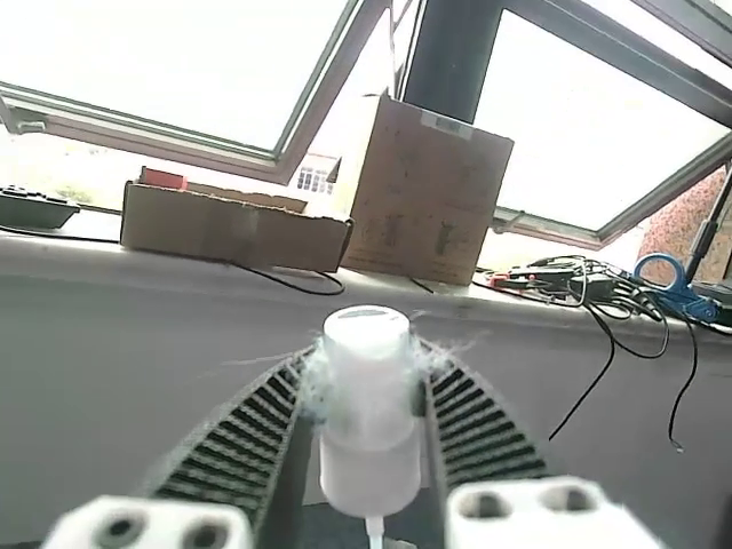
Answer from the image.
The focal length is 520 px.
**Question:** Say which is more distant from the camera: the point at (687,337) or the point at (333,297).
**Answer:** The point at (687,337)

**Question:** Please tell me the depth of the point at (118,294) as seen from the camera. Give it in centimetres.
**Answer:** 43.9cm

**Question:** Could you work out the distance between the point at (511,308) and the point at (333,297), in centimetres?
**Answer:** 24.3cm

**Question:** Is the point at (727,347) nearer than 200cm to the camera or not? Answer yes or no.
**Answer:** Yes

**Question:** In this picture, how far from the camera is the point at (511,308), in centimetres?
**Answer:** 64.1cm

